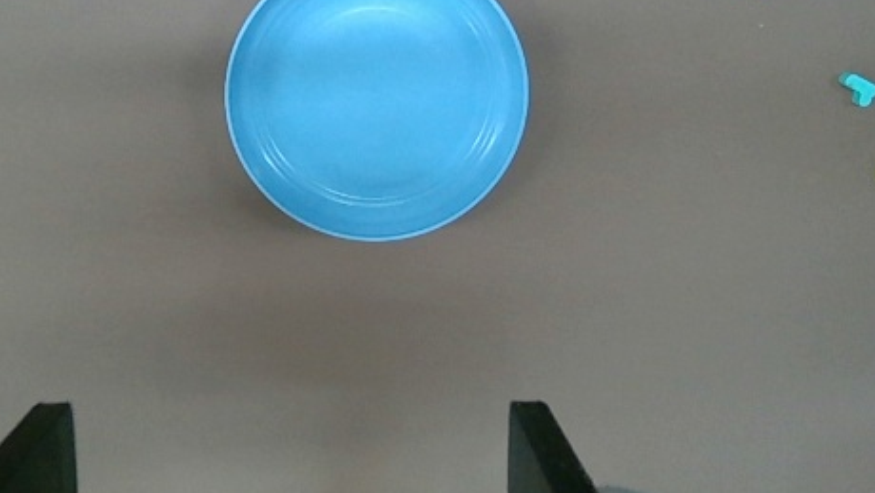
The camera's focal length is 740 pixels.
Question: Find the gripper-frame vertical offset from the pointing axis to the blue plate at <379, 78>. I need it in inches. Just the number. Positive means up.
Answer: 2.9

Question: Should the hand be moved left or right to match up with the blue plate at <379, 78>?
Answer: right

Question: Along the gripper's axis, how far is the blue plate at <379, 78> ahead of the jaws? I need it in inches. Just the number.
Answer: 13.4

